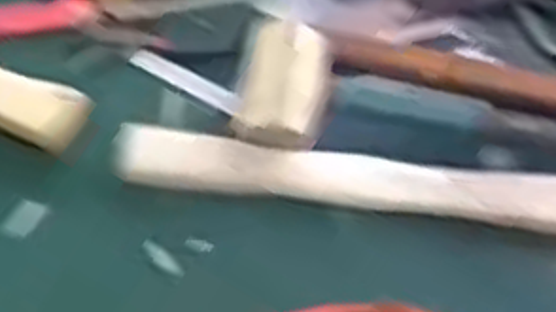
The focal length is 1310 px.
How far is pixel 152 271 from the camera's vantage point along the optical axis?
82.3 centimetres

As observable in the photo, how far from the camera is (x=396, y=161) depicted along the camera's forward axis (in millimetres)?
857

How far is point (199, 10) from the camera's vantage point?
903 millimetres

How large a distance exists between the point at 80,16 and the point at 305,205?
20.2cm

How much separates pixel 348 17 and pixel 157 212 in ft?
0.644

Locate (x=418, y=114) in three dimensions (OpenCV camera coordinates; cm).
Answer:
(9.2, -2.8, 87.0)

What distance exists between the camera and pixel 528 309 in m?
0.853

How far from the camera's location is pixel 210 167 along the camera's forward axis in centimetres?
83.5

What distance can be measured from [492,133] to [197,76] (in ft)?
0.653

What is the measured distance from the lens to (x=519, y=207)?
857 millimetres

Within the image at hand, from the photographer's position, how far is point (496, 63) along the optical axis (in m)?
0.910

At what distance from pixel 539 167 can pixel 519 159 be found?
1.4 cm

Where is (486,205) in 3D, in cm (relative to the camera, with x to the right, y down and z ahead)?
(13.4, 3.1, 85.5)

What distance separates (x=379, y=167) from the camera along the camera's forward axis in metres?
0.854

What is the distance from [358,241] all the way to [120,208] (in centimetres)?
15.4

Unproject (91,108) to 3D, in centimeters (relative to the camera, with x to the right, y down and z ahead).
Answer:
(-12.1, -3.1, 84.6)

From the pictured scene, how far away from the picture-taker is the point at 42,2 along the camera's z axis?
35.00 inches

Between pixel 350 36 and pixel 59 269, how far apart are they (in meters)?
0.255
